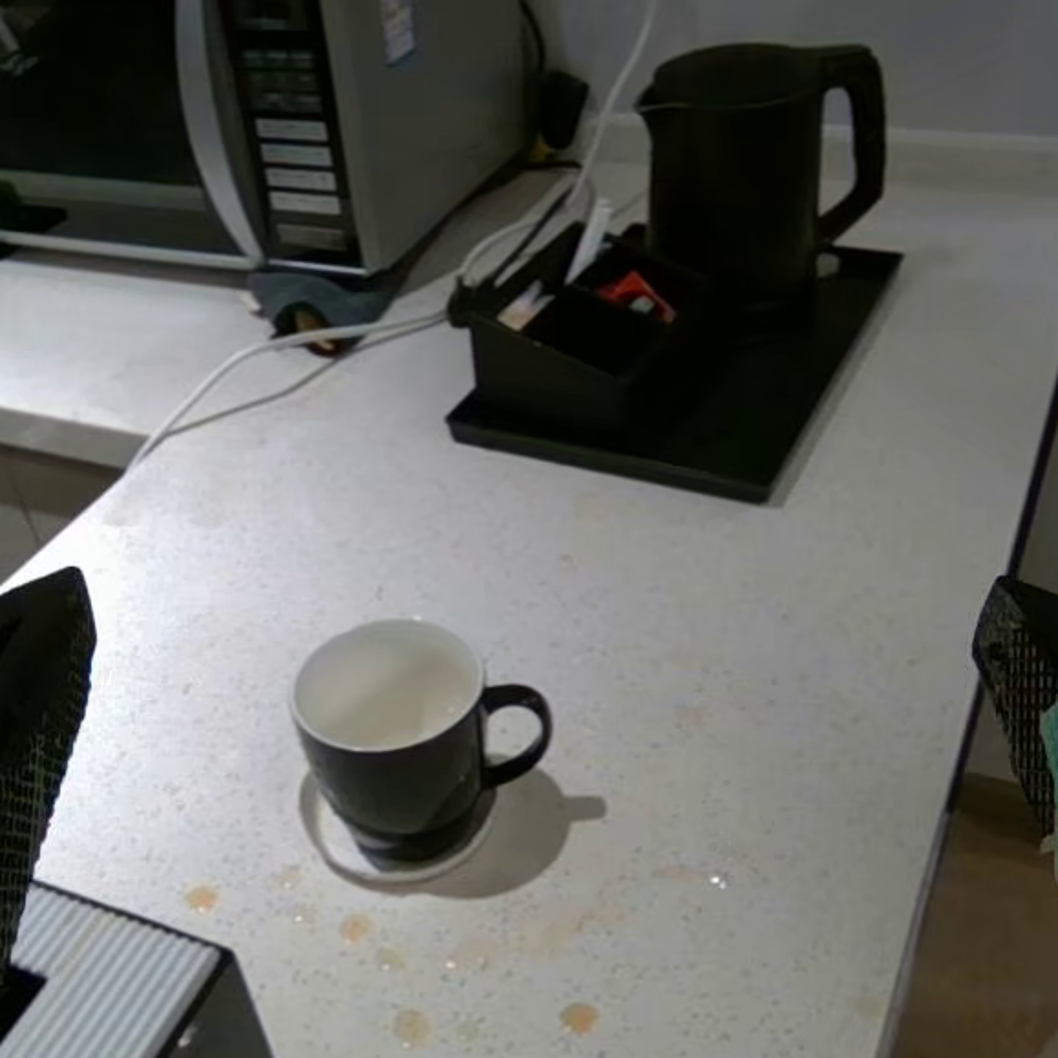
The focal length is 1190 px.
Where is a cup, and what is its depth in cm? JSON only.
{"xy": [393, 698], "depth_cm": 56.1}
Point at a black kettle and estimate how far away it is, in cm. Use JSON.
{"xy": [735, 95], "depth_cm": 81.2}
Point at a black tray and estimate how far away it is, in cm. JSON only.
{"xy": [719, 443], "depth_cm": 80.8}
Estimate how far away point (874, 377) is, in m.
0.872
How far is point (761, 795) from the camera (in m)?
0.599
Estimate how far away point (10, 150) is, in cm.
109.9
